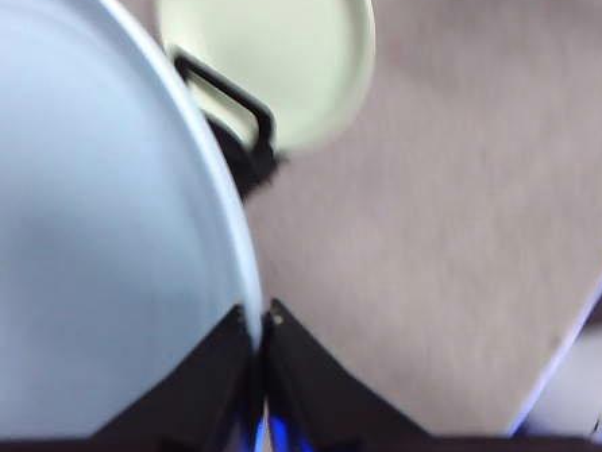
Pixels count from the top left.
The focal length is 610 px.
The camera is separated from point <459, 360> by 46 centimeters.
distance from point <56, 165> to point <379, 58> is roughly 47 centimeters
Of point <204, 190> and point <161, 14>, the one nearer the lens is point <204, 190>.
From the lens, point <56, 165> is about 15 centimeters away.
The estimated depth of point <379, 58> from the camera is 58 centimeters.
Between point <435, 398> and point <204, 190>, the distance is 36 centimeters.
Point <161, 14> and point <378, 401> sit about 46 centimeters from each other.
